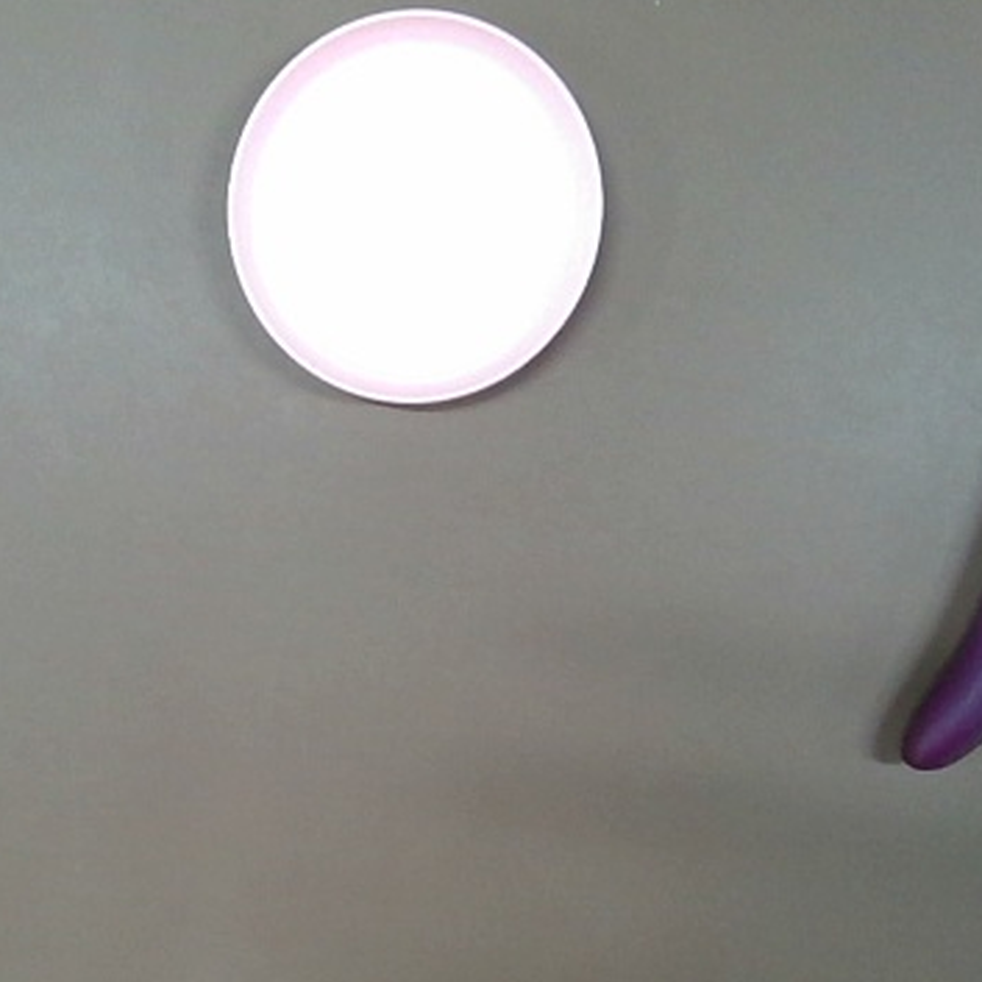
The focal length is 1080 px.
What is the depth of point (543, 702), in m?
0.64
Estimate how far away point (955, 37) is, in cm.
56.2
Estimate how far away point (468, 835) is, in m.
0.66
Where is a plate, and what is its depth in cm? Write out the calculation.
Location: (413, 207)
Opposite edges: (229, 205), (602, 205)
Size in the image = 602 − 229 = 373 px
Physical size ≈ 19.8 cm
Distance from the camera = focal length × physical size / size in the image = 1080 × 19.8 / 373 = 57.3 cm
